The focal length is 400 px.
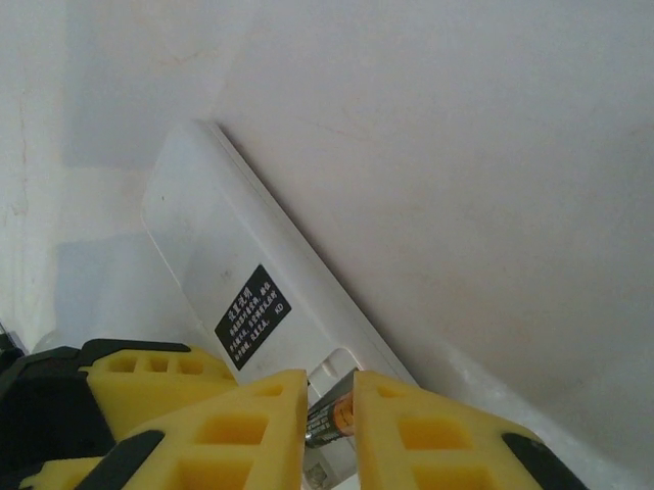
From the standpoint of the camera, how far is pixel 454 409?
0.071m

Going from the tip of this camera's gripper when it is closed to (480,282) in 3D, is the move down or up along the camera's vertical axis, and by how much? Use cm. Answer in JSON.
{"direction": "up", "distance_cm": 2.5}

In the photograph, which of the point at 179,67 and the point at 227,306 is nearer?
the point at 227,306

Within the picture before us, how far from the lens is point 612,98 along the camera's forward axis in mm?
77

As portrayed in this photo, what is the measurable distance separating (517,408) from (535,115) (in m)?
0.068

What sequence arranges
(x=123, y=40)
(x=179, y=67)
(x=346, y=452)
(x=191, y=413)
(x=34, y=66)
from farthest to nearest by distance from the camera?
(x=34, y=66), (x=123, y=40), (x=179, y=67), (x=346, y=452), (x=191, y=413)

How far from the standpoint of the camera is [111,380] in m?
0.136

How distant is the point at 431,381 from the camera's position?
4.31 inches

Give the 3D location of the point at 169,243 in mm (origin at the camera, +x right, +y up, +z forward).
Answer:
(-58, 1, 149)

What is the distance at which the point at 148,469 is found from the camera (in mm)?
54

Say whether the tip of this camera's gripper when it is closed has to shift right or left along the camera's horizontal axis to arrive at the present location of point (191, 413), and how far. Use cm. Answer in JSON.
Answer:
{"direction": "left", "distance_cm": 2.4}

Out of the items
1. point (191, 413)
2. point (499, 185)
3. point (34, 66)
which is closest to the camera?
point (191, 413)

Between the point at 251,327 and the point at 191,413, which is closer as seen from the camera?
the point at 191,413

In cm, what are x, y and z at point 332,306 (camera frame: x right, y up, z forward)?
(0.2, -1.7, 10.8)

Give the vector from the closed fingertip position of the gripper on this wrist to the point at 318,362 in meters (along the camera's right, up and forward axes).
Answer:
(-0.003, 0.002, 0.015)

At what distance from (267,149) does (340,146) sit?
0.031 m

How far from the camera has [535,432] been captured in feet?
0.309

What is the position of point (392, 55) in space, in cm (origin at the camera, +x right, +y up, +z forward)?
(1.8, 4.9, 10.3)

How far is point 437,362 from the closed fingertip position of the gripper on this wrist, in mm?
32

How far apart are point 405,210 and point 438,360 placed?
0.041 meters

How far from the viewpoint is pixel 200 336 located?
6.99 inches

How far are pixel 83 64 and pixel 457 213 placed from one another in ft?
0.713

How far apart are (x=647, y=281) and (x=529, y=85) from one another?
4.6 centimetres

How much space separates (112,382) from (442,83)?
13.8 centimetres

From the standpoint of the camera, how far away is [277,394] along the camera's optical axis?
0.078m

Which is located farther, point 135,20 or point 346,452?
point 135,20

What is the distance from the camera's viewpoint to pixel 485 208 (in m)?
0.094
